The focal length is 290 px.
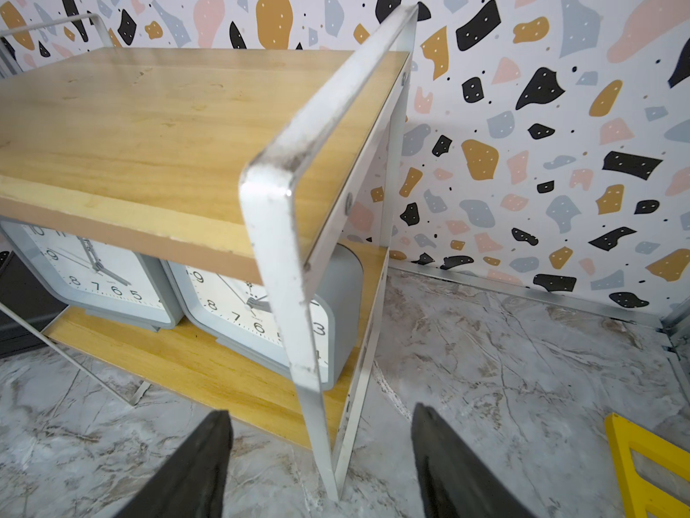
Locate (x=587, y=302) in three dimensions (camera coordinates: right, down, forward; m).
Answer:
(0.376, 0.064, 0.486)

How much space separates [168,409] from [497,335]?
46.3 centimetres

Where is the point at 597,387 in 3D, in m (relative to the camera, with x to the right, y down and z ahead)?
(0.315, 0.151, 0.393)

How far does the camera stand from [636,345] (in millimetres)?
433

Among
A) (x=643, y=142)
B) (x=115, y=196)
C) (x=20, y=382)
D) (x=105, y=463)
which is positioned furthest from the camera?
(x=20, y=382)

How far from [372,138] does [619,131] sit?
1.265ft

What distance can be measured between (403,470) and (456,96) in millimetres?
416

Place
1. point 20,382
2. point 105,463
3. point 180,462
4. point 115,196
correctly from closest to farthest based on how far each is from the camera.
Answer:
1. point 180,462
2. point 115,196
3. point 105,463
4. point 20,382

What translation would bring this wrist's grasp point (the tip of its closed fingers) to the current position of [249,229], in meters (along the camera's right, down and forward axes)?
(-0.014, -0.056, -0.032)

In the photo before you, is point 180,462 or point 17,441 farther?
point 17,441

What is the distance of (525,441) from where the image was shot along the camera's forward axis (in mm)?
349

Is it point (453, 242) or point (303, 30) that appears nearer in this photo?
point (303, 30)

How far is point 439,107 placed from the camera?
38.6cm

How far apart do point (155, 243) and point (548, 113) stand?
0.433m

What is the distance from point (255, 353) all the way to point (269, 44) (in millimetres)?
384

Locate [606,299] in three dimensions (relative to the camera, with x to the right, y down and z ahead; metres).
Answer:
(0.413, 0.060, 0.496)

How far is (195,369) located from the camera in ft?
0.761

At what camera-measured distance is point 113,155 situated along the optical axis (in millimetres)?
113

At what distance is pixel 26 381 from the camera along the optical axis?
37.9 cm

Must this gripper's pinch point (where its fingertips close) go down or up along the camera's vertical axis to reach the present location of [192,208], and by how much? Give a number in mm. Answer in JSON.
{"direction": "up", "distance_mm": 65}

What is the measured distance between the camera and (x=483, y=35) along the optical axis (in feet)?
1.082

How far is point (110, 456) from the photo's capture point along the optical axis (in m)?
0.324

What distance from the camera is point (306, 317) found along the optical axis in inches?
3.16

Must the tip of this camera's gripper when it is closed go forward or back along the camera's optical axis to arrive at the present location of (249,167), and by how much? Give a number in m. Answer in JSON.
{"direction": "back", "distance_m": 0.038}

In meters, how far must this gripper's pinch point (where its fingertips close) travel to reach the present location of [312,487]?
0.284

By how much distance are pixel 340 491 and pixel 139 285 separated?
0.278 meters
